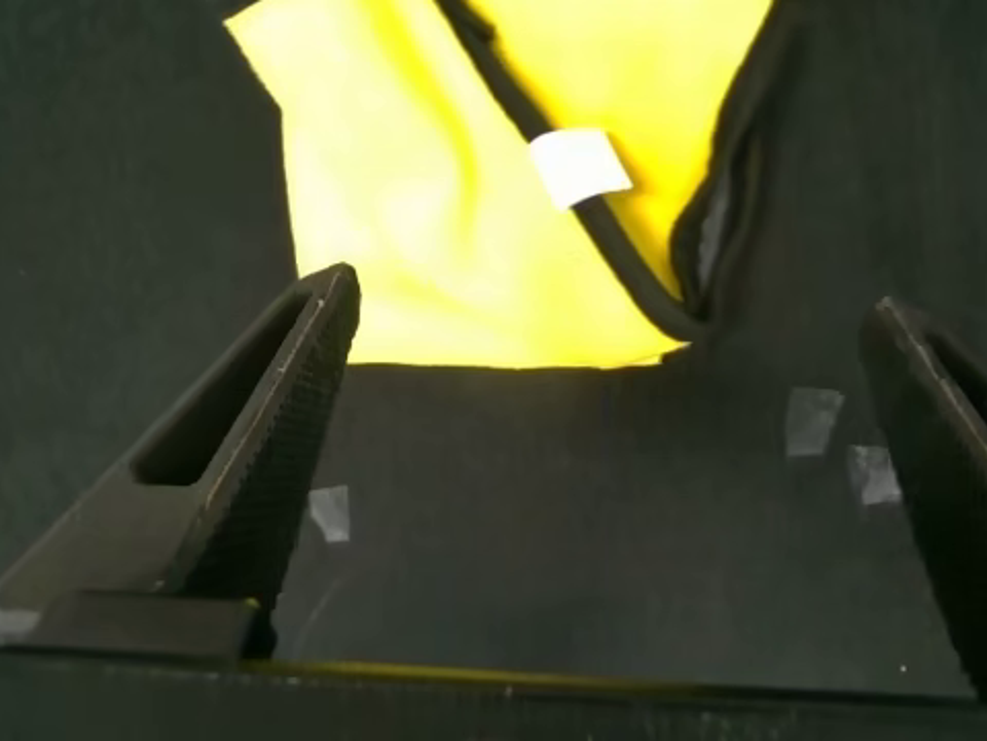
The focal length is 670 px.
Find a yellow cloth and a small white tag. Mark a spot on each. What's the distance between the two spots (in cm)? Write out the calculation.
Yellow cloth: at (420, 204), depth ≈ 19.9 cm
Small white tag: at (574, 157), depth ≈ 20.0 cm
Difference across the image ≈ 4.9 cm
Depth difference = 20.0 - 19.9 = 0.1 cm
Distance = √(difference across the image² + depth difference²) = √(4.9² + 0.1²) = 4.9 cm
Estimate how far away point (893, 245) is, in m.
0.242
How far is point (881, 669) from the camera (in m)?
0.287
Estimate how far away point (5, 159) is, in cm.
25.4
